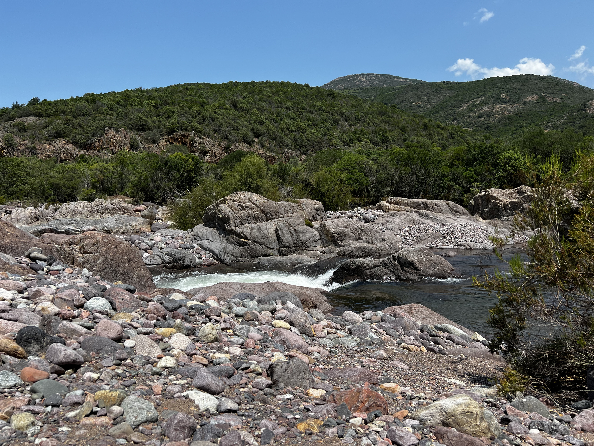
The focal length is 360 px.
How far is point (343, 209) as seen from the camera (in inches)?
1144

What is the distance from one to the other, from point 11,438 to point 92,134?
52.7 meters

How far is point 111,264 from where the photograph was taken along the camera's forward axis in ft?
33.6

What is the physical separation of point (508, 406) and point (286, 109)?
64.5m

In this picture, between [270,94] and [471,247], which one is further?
[270,94]

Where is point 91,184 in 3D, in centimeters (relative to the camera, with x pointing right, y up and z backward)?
(-1871, 353, -3288)

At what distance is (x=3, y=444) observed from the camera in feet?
8.13

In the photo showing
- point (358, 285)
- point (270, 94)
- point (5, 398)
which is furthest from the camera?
point (270, 94)

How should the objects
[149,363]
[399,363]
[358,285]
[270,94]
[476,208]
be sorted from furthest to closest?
[270,94] → [476,208] → [358,285] → [399,363] → [149,363]

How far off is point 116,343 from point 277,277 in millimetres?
10701

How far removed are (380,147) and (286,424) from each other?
5466cm

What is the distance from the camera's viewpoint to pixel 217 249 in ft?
60.5

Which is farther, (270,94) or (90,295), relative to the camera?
(270,94)

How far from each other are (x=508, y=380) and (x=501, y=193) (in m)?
30.6

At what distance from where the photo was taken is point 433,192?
36.0 metres

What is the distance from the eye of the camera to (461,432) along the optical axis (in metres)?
3.15

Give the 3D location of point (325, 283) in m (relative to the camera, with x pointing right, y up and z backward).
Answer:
(1.15, -2.40, -14.30)

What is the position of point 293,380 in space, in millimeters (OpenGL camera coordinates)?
(-34, -1704, -3893)

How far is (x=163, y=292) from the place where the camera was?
8.49m

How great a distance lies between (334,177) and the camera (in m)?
30.3

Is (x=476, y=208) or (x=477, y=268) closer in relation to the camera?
(x=477, y=268)

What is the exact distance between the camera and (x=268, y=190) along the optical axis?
24.6 m

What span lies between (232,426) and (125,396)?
100 centimetres
